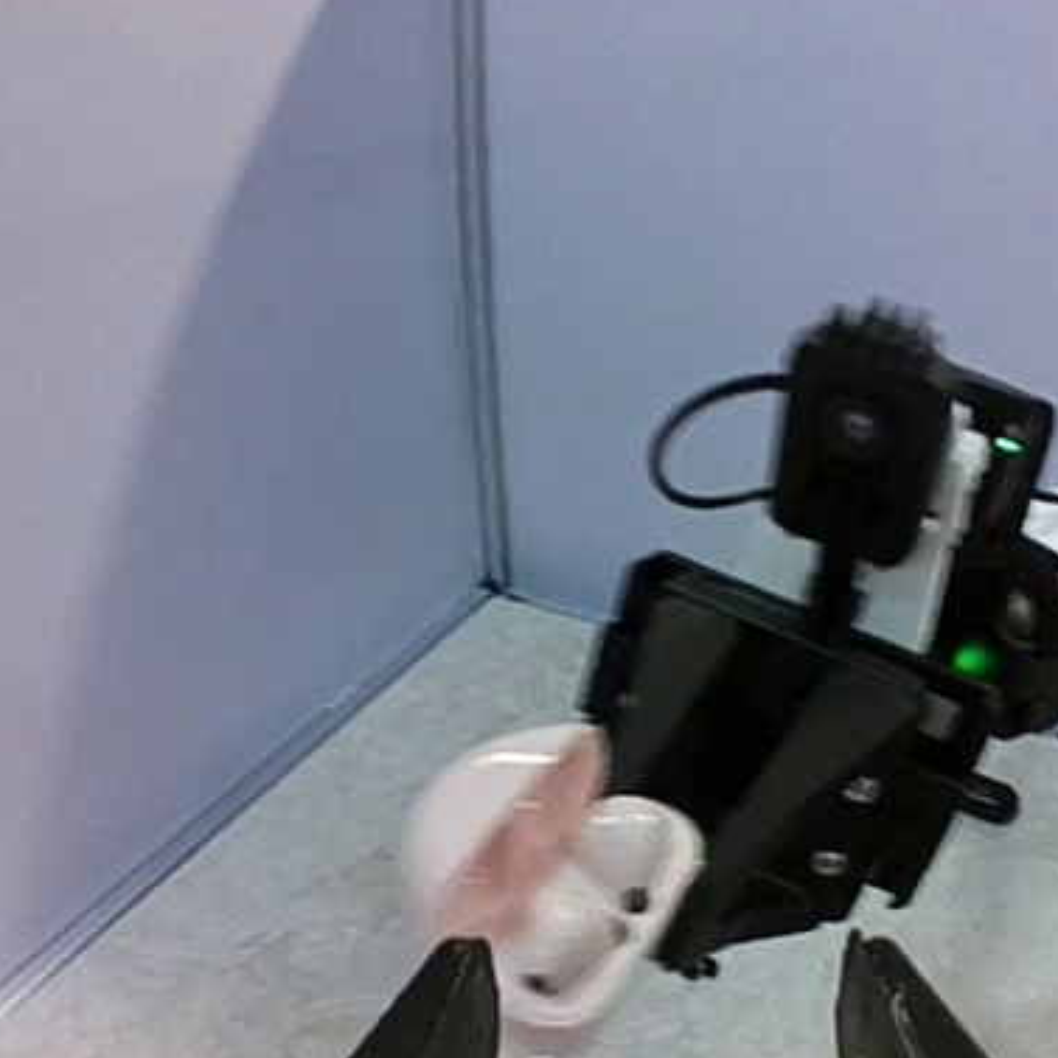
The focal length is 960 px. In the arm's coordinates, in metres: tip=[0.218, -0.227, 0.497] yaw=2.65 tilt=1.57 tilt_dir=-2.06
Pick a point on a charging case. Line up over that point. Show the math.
Charging case: pixel (537, 862)
Spot straight below the gripper: below the image
Gap right in the image ~ -0.019 m
Gap up in the image ~ 0.037 m
Image right, in the arm's axes = (cos(yaw), sin(yaw)) = (cos(2.65), sin(2.65)) = (-0.882, 0.472)
Image up, in the arm's axes = (-sin(yaw), cos(yaw)) = (-0.472, -0.882)
Move = gap right * image right + gap up * image up = -0.019 * (-0.882, 0.472) + 0.037 * (-0.472, -0.882) = (-0.001, -0.042) m
Goal = tip + move = (0.218, -0.227) + (-0.001, -0.042) = (0.217, -0.269) m
Length of the move = sqrt((-0.001)**2 + (-0.042)**2) = 0.042 m
Already lined up (within 0.02 m)? 0.042 >= 0.02, so no
